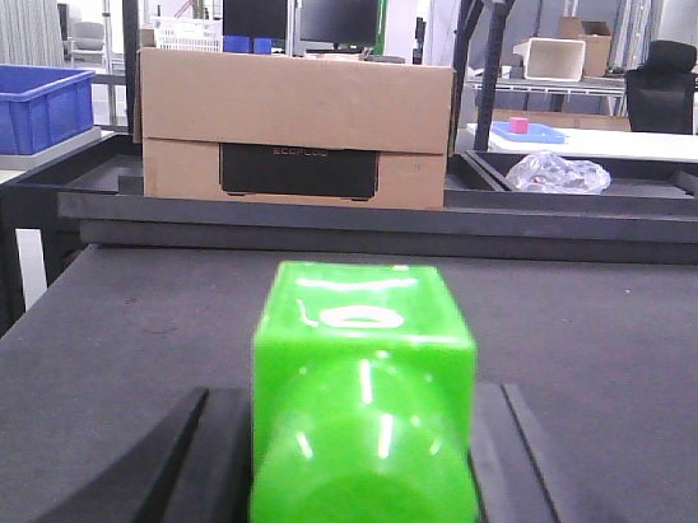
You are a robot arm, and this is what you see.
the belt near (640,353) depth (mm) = 741
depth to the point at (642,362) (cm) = 73
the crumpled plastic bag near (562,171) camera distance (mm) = 1720
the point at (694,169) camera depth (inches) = 79
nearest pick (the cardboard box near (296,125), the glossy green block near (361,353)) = glossy green block
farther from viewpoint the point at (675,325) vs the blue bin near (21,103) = blue bin near (21,103)
